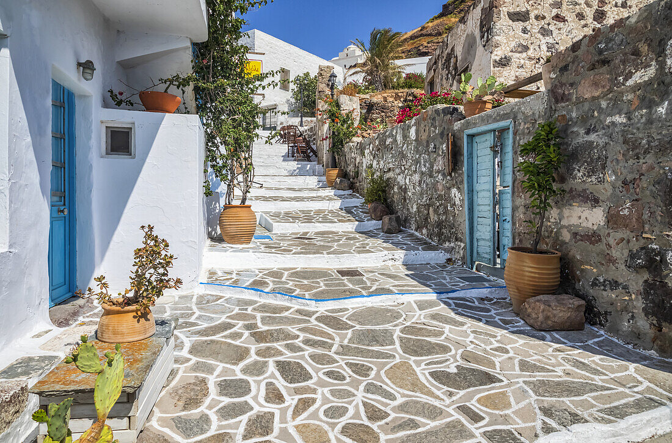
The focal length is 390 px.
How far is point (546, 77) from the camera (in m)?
4.332
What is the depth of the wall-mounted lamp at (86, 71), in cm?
407.8
